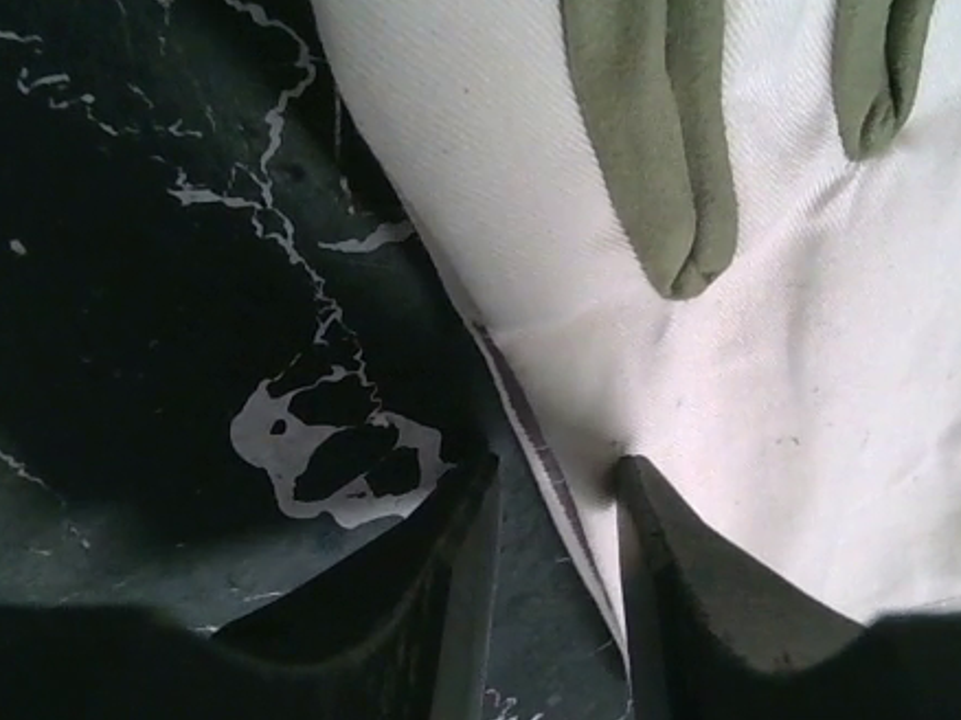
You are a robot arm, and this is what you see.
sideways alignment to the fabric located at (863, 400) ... 6 cm to the right.
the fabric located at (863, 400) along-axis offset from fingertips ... 3 cm.
